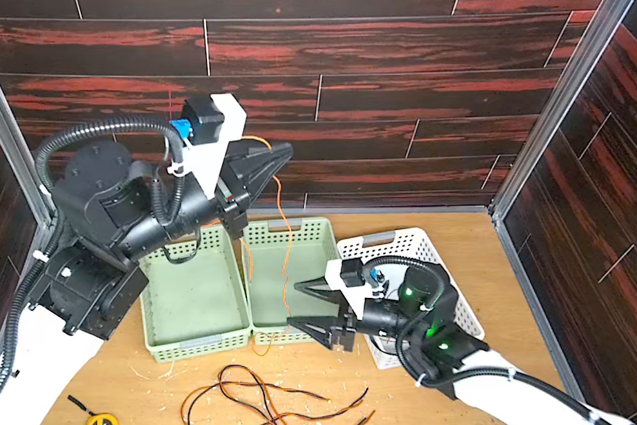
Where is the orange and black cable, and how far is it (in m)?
(215, 418), 0.894 m
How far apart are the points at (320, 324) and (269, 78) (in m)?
0.534
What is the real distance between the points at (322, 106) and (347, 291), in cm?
51.1
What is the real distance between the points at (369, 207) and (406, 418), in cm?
57.3
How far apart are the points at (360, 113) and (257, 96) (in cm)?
22.5
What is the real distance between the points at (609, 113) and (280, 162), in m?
0.754
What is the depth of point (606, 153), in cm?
87.8
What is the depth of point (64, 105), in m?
1.000
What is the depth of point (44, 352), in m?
0.409
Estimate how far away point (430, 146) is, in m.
1.097
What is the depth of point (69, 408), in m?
0.904
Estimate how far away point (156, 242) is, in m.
0.462
